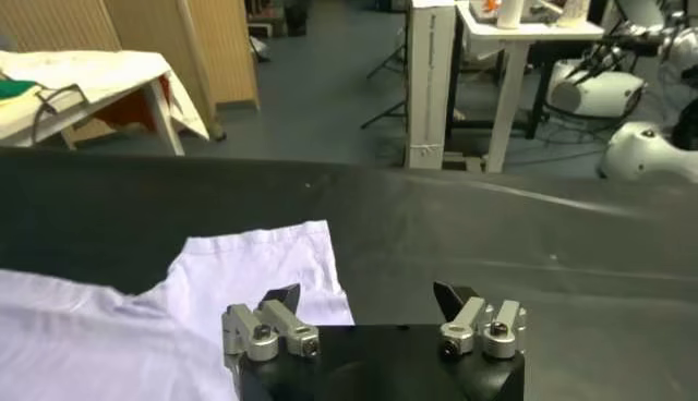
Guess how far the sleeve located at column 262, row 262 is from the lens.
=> 36.0cm
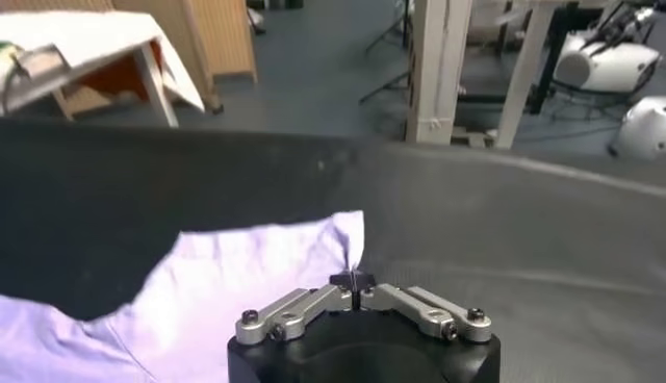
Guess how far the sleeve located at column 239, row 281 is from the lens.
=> 26.3cm
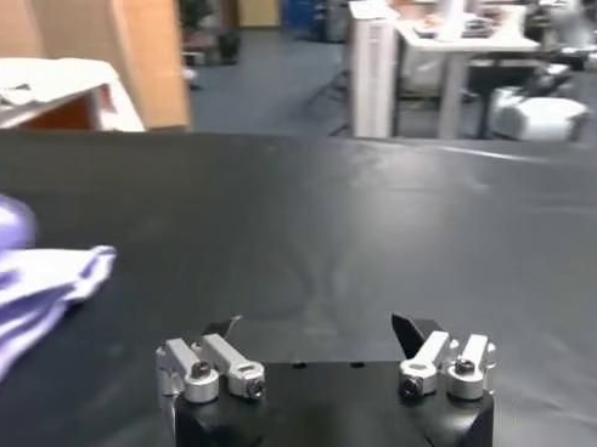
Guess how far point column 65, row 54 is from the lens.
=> 213.9cm
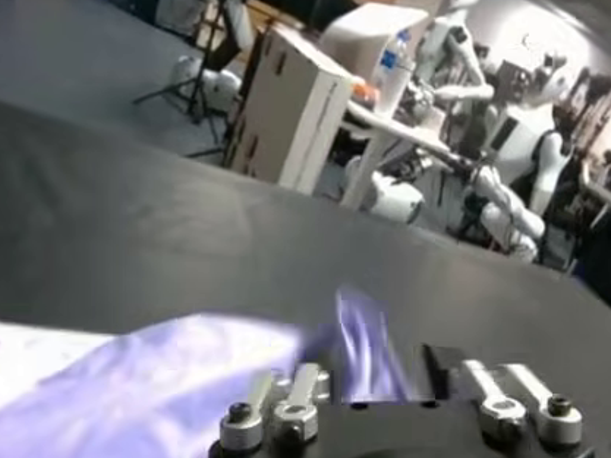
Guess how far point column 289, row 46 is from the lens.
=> 154.6cm
